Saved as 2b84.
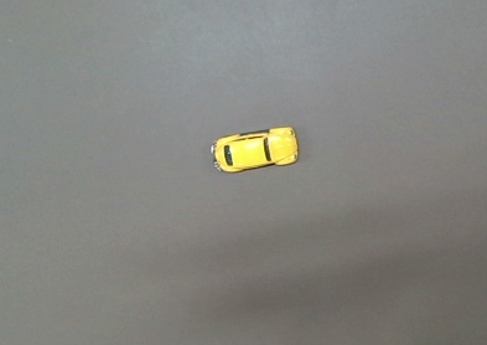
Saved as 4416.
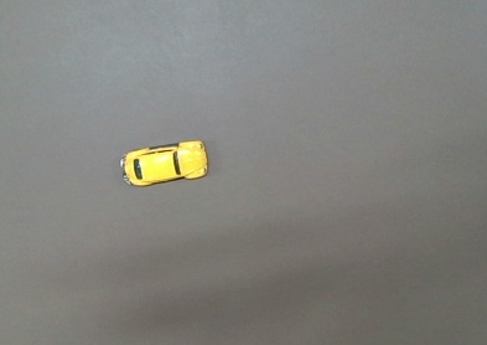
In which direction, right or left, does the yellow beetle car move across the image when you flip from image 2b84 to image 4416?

Left

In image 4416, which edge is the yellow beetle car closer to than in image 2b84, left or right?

Left

